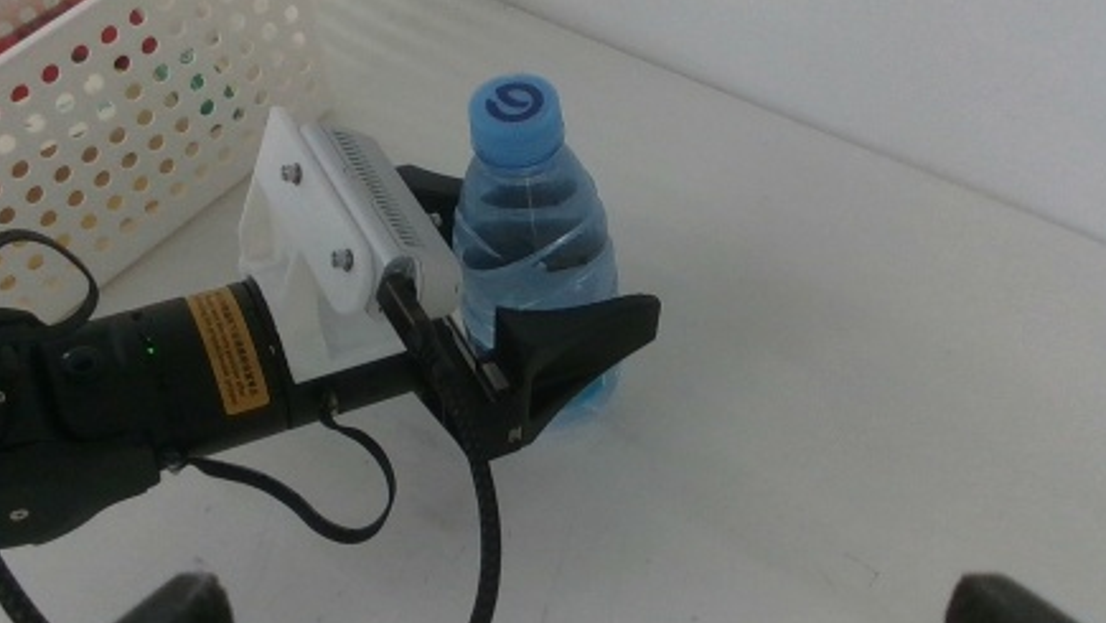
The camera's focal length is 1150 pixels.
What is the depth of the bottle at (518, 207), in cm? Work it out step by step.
True size ≈ 5.1 cm
Edges: (457, 224), (594, 187)
Size in the image = √((594 - 457)² + (224 - 187)²) = 142 px
Distance = focal length × true size / size in the image = 1150 × 5.1 / 142 = 41.3 cm
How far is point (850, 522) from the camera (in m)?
0.470
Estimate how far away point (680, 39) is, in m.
0.628
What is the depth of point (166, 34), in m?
0.516
